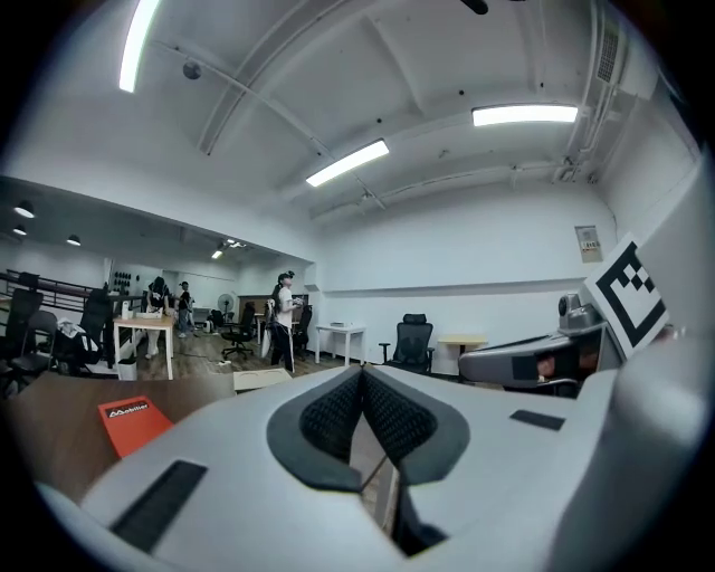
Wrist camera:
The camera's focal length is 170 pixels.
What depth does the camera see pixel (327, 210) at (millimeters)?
3305mm

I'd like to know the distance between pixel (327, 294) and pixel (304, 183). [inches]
89.5in

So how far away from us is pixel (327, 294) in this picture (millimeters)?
3719mm

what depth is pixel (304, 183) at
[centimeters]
258.4cm

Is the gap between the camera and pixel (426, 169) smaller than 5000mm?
yes

